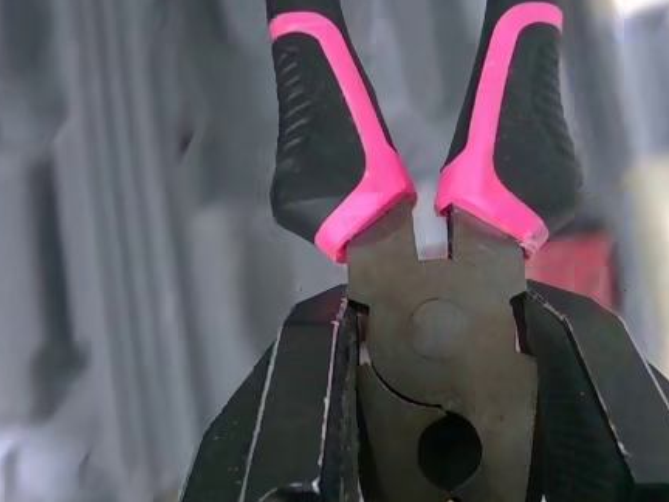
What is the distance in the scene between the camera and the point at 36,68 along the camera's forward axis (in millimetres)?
164

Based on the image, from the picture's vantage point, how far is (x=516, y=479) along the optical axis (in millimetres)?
75

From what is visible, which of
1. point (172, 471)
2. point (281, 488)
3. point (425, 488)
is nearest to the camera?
point (281, 488)

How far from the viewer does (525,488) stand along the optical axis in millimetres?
75

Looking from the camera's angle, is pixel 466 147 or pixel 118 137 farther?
pixel 118 137

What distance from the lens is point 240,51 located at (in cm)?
16.3

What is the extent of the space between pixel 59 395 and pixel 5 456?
22mm

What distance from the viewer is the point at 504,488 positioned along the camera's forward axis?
7.5cm

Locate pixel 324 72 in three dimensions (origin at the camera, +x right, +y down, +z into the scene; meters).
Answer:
(-0.002, -0.027, 0.091)

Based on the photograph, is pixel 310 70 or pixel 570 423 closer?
pixel 570 423

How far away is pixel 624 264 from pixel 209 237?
10.7 cm

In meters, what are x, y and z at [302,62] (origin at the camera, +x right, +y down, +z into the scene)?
(-0.005, -0.028, 0.091)

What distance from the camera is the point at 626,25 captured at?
149mm

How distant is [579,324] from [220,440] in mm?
44

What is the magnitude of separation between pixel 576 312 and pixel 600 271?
0.09 meters

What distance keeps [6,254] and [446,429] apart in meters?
0.13

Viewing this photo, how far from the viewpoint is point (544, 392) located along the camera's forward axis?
75mm

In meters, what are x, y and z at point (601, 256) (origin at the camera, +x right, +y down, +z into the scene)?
(0.069, 0.001, 0.151)

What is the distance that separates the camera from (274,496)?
0.06 m

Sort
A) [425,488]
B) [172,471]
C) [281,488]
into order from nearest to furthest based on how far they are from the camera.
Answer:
[281,488]
[425,488]
[172,471]

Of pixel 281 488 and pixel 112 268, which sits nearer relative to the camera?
pixel 281 488

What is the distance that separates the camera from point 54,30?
16.4 cm

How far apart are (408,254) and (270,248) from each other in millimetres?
77
